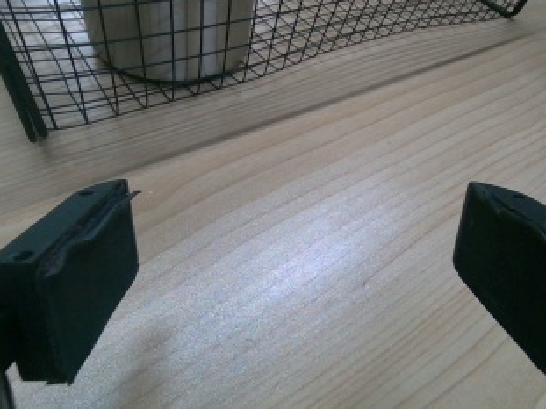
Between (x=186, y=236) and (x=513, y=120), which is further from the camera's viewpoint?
(x=513, y=120)

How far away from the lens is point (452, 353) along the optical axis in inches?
5.30

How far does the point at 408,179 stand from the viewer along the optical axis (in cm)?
18.3

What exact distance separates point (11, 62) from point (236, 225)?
97mm

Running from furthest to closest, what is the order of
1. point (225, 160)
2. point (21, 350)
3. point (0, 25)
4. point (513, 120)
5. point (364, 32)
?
point (364, 32) > point (513, 120) > point (225, 160) > point (0, 25) > point (21, 350)

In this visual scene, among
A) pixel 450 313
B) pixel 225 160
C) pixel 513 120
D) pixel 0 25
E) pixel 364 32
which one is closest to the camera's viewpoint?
pixel 0 25

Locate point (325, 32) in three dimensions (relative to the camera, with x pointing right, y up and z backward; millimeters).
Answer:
(35, 113, -250)

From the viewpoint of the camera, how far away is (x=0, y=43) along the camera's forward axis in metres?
0.121

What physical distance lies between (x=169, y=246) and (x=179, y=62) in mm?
93

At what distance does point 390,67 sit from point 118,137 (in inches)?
6.69

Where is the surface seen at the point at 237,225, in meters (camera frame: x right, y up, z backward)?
(-0.014, -0.008, -0.153)

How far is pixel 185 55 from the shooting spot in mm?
180

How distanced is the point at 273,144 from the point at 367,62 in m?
0.103

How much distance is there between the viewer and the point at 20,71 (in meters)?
0.133

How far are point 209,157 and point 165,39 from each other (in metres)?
0.057

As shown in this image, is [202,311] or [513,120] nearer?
[202,311]

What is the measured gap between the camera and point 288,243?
0.152m

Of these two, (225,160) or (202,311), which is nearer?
(202,311)

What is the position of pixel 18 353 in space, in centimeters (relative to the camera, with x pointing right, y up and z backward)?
(-4.5, -2.6, -6.7)

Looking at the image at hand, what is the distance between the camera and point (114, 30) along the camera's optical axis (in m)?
0.174

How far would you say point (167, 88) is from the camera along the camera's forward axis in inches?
7.58

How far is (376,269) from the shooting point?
0.151 metres

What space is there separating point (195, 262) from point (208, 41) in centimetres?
10.6
